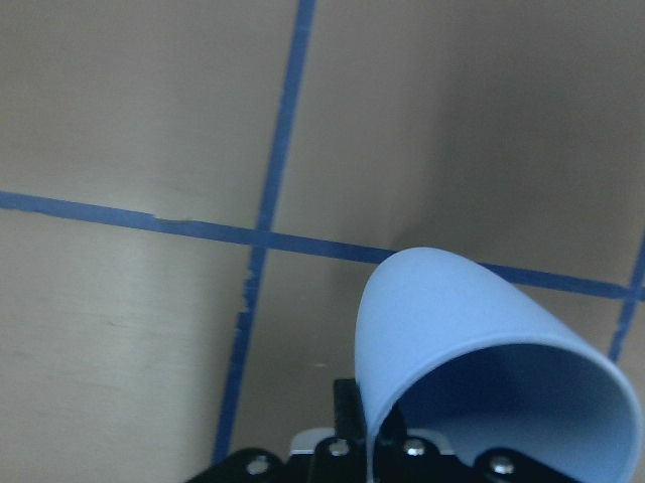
Query: Along the viewing direction, how far away is the surface at column 355, row 404? [cm] No need to be exact. Reply in plain English.
Result: About 14 centimeters.
Query: I want to know how far the surface at column 280, row 135 is from the camera. [cm] No need to be exact. Reply in plain English.
Result: Estimated at 28 centimeters.
Query: Report the point-to-point distance between the surface at column 250, row 335 and the surface at column 127, row 170. [cm] No need to be exact. Reply in plain English.
Result: ~12 centimeters
Query: Out of the surface at column 127, row 170 and the surface at column 611, row 453, which one is the farther away? Reply in plain English.
Result: The surface at column 127, row 170, by depth.
Query: Please compute the straight-line distance between the surface at column 355, row 404 and the surface at column 280, row 135. [cm] No need to be exact. Reply in plain English.
Result: 18 centimeters or so.
